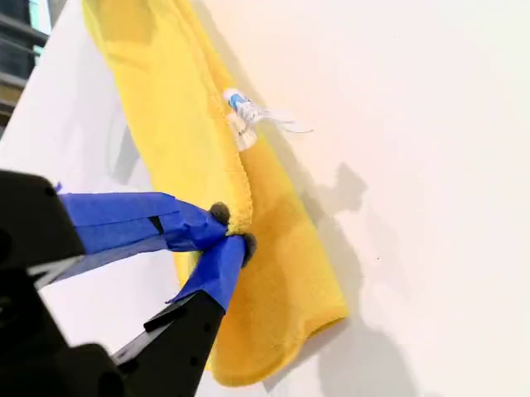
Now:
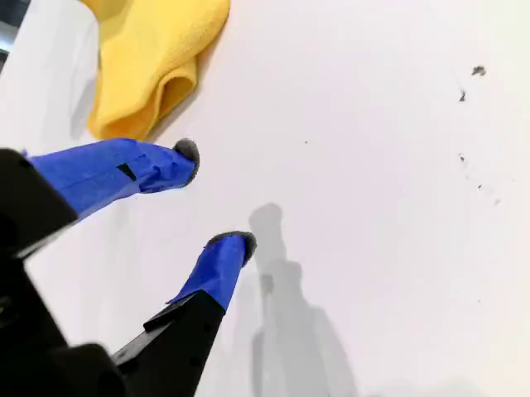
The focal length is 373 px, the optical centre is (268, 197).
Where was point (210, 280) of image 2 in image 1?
on the gripper
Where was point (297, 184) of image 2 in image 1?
[350, 289]
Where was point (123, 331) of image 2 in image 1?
out of view
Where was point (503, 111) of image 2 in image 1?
out of view
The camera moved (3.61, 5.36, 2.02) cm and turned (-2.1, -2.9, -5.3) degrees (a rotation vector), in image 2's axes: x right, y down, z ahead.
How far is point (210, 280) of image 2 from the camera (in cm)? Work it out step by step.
Same point in image 1: it moves with the camera, so can't triangulate
Depth ≈ 11.0 cm
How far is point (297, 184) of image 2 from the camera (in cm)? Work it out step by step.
Same point in image 1: (350, 289)
Lens distortion: small
With the camera's turn undone = (350, 289) rotated by (2.1, 2.9, 5.3) degrees = (361, 284)
Parallax in y = 284 - 184 = 100 px
Pixels from centre = 284 - 197 = 87 px
Depth = (focal length · move down - pixels from centre · move ahead) / parallax = (373 · 5.36 - 87 · 2.02) / 100 = (1999.28 - 175.74) / 100 = 1823.54 / 100 = 18.2 cm
